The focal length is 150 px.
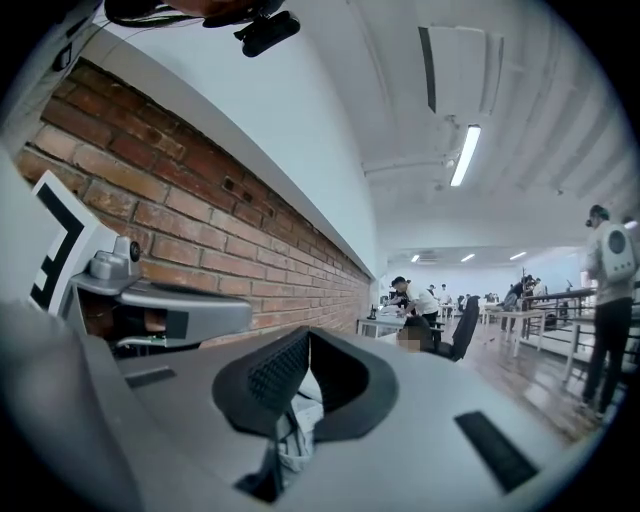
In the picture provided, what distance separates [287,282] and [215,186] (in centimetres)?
44.9

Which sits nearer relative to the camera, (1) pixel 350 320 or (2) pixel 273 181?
(2) pixel 273 181

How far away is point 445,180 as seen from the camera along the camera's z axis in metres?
1.924

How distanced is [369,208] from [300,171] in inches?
76.73

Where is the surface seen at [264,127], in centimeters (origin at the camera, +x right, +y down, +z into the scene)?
(-13.4, -34.6, 32.6)

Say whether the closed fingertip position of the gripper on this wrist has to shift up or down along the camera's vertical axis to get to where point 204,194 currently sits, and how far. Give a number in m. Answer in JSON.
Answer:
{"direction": "up", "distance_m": 0.212}

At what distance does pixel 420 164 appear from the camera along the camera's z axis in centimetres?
162.6

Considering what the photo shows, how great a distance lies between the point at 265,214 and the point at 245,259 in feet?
0.603

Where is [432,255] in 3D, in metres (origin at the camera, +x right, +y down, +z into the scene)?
(3.707, 0.015, 4.017)

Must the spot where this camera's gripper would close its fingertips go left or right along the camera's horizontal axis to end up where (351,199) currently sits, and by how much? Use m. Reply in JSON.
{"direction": "right", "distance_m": 0.304}

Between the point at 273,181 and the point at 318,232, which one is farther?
the point at 318,232

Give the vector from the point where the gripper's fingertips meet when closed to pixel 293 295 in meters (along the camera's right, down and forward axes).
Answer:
(-0.088, 0.133, 0.569)

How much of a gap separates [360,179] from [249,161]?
1.544m

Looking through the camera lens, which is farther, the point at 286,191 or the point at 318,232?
the point at 318,232

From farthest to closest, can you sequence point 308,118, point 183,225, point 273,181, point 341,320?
point 341,320 > point 308,118 > point 273,181 > point 183,225

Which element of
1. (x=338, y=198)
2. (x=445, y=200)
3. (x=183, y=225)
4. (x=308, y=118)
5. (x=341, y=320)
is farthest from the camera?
(x=445, y=200)

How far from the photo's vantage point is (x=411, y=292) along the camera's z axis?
2052 mm

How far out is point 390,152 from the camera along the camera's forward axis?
6.030 ft

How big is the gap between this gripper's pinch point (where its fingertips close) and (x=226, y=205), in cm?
42.5

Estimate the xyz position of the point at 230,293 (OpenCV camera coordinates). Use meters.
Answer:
(-0.244, 0.112, 0.400)

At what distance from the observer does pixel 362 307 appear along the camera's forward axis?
2.190m

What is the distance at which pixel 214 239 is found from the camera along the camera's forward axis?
362 mm

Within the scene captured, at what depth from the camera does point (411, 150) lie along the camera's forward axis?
171.0 centimetres

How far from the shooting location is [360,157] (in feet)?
5.820

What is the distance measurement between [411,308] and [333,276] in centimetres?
175.8

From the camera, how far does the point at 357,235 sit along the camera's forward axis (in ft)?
4.159

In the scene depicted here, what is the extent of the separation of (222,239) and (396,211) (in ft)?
11.276
